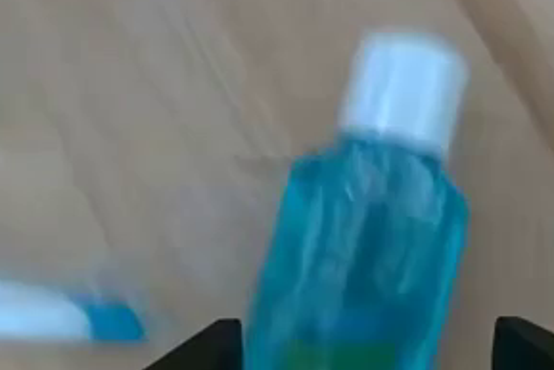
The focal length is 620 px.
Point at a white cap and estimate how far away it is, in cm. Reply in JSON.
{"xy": [403, 85], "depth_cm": 12.5}
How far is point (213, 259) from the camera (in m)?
0.136
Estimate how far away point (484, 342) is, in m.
0.130
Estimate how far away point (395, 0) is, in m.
0.137
